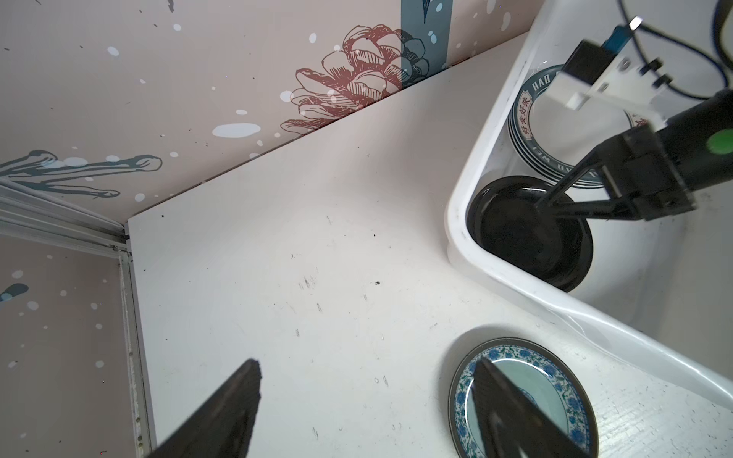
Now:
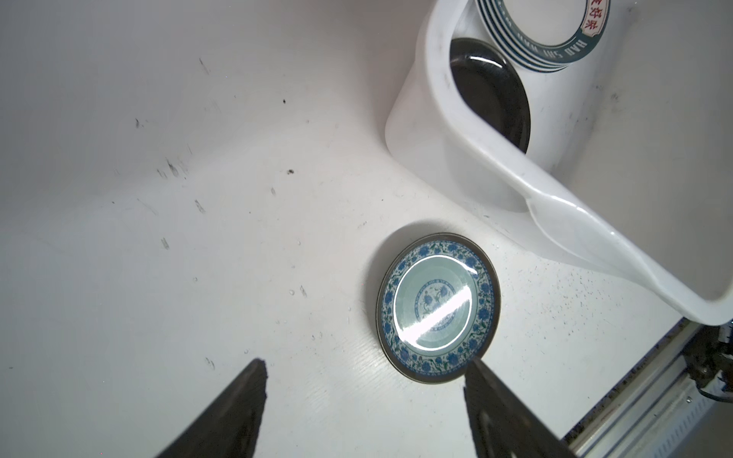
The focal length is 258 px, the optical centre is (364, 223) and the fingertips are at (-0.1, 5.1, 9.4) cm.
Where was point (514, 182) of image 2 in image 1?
[529, 297]
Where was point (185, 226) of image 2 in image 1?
[310, 321]
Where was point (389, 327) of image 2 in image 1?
[464, 430]
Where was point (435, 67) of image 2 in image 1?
[454, 228]
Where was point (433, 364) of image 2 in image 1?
out of view
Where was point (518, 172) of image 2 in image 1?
[530, 290]
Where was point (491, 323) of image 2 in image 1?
[589, 450]
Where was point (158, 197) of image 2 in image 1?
[297, 301]
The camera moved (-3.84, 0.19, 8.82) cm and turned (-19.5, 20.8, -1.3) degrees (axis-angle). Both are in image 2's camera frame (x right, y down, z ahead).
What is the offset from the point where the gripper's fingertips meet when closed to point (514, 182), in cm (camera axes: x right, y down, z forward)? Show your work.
In image 1: (529, 297)
Lens distortion: small
Corrected for the turn = (529, 297) rotated by (19.5, -20.8, 1.3) degrees = (414, 205)
Parallax in x = 414 - 514 = -100 px
Pixels from centre = 414 - 364 = 50 px
Depth = (focal length × move right - pixels from centre × move ahead) / parallax = (258 × (-3.84) - 50 × 8.82) / (-100) = (-990.72 - 441) / (-100) = -1431.72 / (-100) = 14.3 cm
Right of the camera ≈ 8.3 cm
Down from the camera ≈ -2.1 cm
Offset = (right, down, depth) - fingertips = (8.3, -2.1, 14.3) - (-0.1, 5.1, 9.4) = (8.4, -7.2, 4.9) cm
Would the fingertips close on that exact spot? no
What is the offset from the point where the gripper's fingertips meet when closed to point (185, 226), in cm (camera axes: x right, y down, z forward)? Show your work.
In image 1: (310, 321)
Lens distortion: small, but non-square pixels can throw off triangulation
Estimated depth ≈ 22.6 cm
Right of the camera = (x - centre x) × depth / focal length = (185 - 364) × 22.6 / 258 = -15.7 cm
Down from the camera = (y - centre y) × depth / focal length = (226 - 223) × 22.6 / 258 = 0.3 cm
Offset = (right, down, depth) - fingertips = (-15.7, 0.3, 22.6) - (-0.1, 5.1, 9.4) = (-15.6, -4.8, 13.2) cm
Would the fingertips close on that exact spot? no
